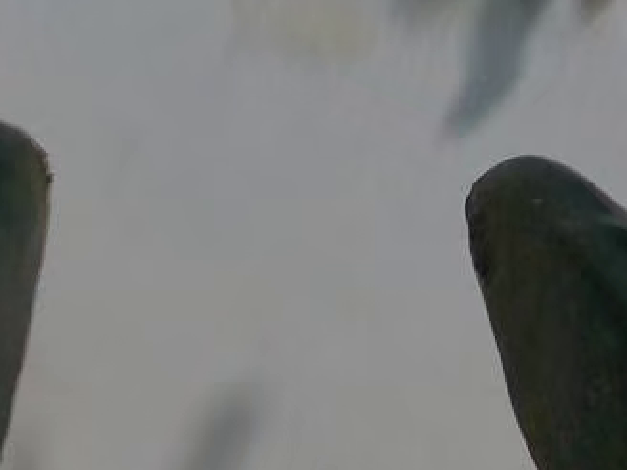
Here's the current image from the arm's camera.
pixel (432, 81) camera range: 0.171 m.
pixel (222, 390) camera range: 0.275 m.
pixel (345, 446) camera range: 0.248 m.
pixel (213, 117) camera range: 0.212 m.
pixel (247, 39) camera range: 0.192 m.
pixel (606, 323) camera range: 0.074 m.
